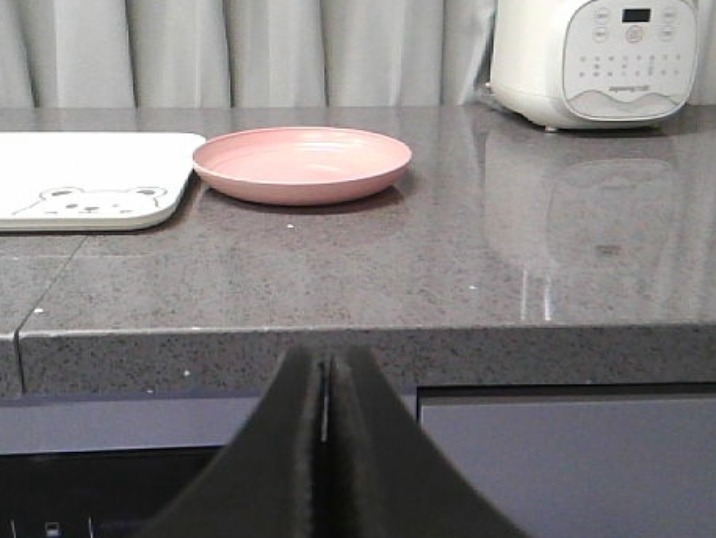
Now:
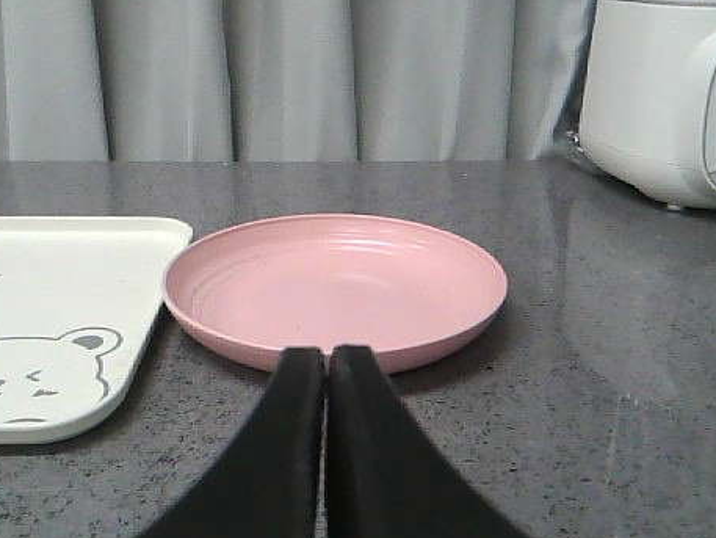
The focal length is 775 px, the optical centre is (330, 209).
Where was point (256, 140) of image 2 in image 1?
[248, 91]
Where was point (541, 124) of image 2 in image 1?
[465, 77]
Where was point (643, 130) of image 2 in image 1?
[526, 73]
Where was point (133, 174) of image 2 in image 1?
[155, 116]
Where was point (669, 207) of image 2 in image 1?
[547, 129]
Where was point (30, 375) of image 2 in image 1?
[114, 205]
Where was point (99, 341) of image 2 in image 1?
[153, 192]
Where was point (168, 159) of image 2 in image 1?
[180, 106]
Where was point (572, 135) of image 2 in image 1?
[488, 85]
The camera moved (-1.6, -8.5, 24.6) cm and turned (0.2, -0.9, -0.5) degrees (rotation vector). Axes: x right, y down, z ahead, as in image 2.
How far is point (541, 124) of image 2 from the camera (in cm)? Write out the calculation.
Match in image 1: (465, 77)
Lens distortion: small
Without the rotation = (465, 77) rotated by (-0.2, 0.9, 0.5) degrees = (479, 81)
Parallax in x = 479 - 541 = -62 px
Pixels from centre = 479 - 330 = 149 px
Depth = (focal length · move right - pixels from centre · move ahead) / parallax = (775 · (-1.6) - 149 · 24.6) / (-62) = (-1240 - 3665.4) / (-62) = -4905.4 / (-62) = 79.1 cm
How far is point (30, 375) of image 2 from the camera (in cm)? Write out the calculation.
Match in image 1: (114, 205)
Lens distortion: small
Without the rotation = (114, 205) rotated by (-0.2, 0.9, 0.5) degrees = (127, 206)
Parallax in y = 206 - 375 = -169 px
Pixels from centre = 206 - 209 = -3 px
Depth = (focal length · move down - pixels from centre · move ahead) / parallax = (775 · (-8.5) - (-3) · 24.6) / (-169) = (-6587.5 - (-73.8)) / (-169) = -6513.7 / (-169) = 38.5 cm
